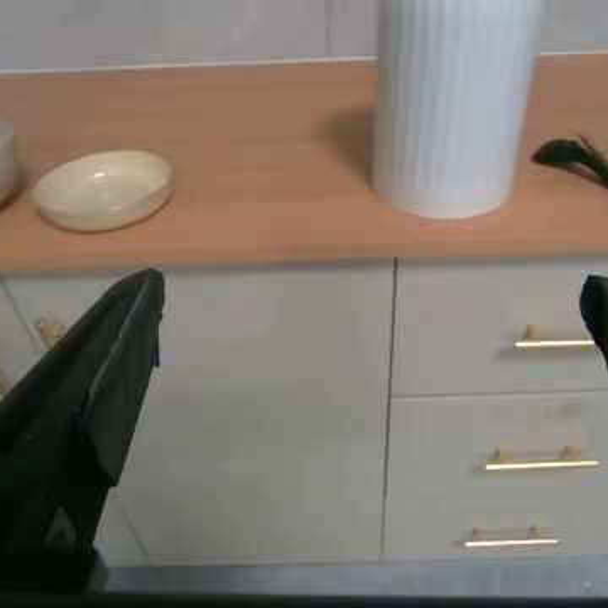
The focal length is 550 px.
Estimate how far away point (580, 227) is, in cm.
45.7
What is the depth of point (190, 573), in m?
0.930
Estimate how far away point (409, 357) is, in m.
0.551
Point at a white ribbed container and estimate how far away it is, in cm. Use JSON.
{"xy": [456, 43], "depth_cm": 38.2}
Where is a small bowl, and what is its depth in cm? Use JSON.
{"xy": [103, 191], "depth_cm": 52.6}
